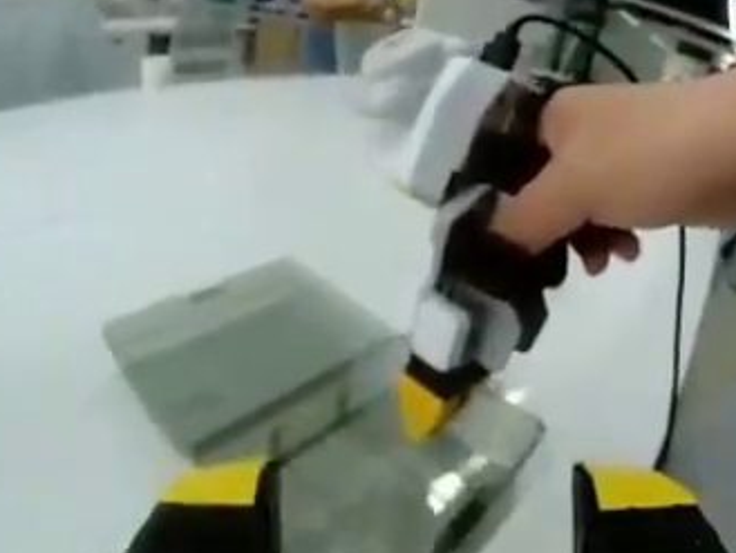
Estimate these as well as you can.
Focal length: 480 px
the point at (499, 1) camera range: 1.26 m
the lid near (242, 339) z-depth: 0.31 m
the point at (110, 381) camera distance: 0.29 m
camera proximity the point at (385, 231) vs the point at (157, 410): The point at (157, 410)
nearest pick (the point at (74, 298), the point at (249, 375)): The point at (249, 375)
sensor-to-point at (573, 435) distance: 0.31 m
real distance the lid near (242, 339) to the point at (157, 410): 0.09 m
